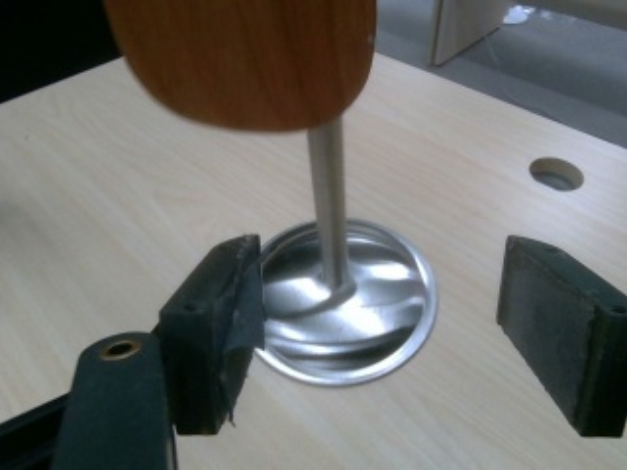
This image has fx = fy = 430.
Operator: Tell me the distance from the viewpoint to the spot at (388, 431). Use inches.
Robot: Looks like 9.9in.
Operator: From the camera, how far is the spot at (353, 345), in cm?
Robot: 28.6cm, roughly.
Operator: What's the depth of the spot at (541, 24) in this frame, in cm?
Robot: 233.3cm from the camera.
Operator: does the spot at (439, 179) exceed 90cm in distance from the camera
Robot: no
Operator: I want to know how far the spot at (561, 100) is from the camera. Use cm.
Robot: About 183.6cm from the camera.
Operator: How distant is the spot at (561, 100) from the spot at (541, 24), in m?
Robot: Approximately 0.801m.
